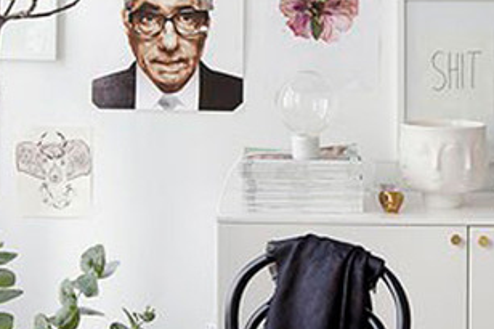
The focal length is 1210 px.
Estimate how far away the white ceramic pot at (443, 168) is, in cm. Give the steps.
Edges: (398, 163), (488, 163)
Actual span: about 22.2 cm
Apparent span = 488 - 398 = 90 px
Distance from the camera = focal length * actual span / apparent span = 1210 * 22.2 / 90 = 298.5 cm
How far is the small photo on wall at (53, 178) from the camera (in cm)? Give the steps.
Edges: (53, 129), (54, 218)
Actual span: about 24.2 cm
Apparent span = sqrt((54 - 53)^2 + (218 - 129)^2) = 89 px
Distance from the camera = focal length * actual span / apparent span = 1210 * 24.2 / 89 = 329.0 cm
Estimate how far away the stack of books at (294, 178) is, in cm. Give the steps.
Edges: (239, 183), (365, 179)
Actual span: about 30.5 cm
Apparent span = sqrt((365 - 239)^2 + (183 - 179)^2) = 126 px
Distance from the camera = focal length * actual span / apparent span = 1210 * 30.5 / 126 = 292.9 cm
